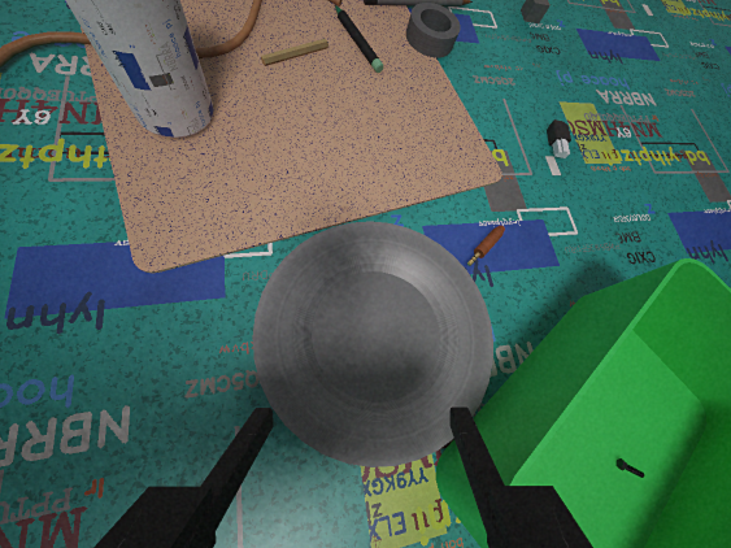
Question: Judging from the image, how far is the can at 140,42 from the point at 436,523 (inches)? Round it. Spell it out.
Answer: Twelve inches.

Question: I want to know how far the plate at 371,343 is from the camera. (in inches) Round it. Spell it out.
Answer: Nine inches.

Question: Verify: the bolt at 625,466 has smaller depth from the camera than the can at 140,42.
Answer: No.

